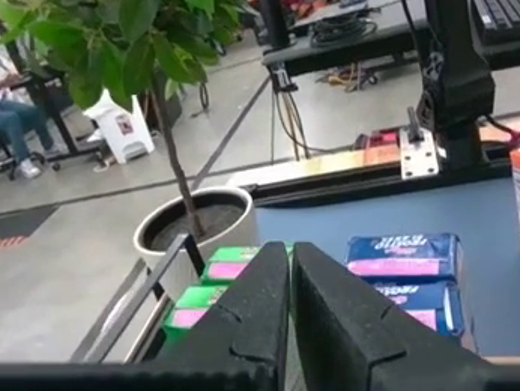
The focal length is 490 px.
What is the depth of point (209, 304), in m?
0.318
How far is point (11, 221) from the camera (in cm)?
372.1
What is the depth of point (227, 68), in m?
5.947
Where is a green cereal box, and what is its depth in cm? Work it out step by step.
Position in the image: (188, 309)
Edge pixels: (166, 333), (209, 286)
Size in pixels = sqrt((209 - 166)^2 + (333 - 286)^2) = 64 px
Real size: about 4.1 cm
Distance from the camera = focal length * real size / size in pixels = 490 * 4.1 / 64 = 31.4 cm
